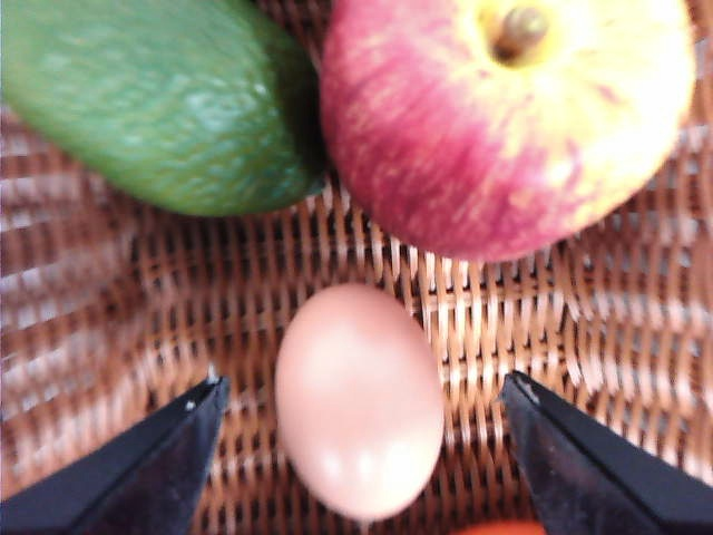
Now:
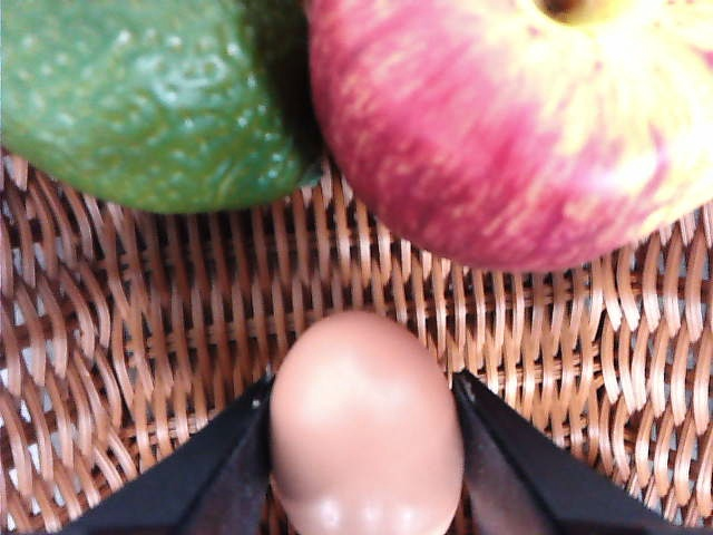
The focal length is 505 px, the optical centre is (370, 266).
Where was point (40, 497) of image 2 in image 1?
hidden
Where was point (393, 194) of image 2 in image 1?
[385, 193]
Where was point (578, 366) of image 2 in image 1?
[545, 354]
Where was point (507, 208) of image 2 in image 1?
[468, 199]
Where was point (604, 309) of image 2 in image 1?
[565, 303]
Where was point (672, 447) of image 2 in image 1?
[625, 422]
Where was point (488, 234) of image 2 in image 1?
[456, 221]
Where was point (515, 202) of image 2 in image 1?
[473, 194]
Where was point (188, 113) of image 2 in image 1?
[224, 136]
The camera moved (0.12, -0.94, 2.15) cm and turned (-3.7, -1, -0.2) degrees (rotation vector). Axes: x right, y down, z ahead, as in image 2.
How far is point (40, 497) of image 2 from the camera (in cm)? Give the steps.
Same point in image 1: hidden, so can't triangulate
Depth ≈ 11.4 cm
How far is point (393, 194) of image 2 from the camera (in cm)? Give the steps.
Same point in image 1: (385, 193)
Lens distortion: small
With the camera's turn undone = (385, 193) rotated by (3.7, 1, 0.2) degrees = (394, 159)
Shift in y = 159 - 194 = -35 px
Pixels from centre = 159 - 266 = -107 px
Depth = (focal length · move down - pixels from centre · move ahead) / shift = (505 · (-0.94) - (-107) · 2.15) / (-35) = (-474.7 - (-230.05)) / (-35) = -244.65 / (-35) = 7.0 cm
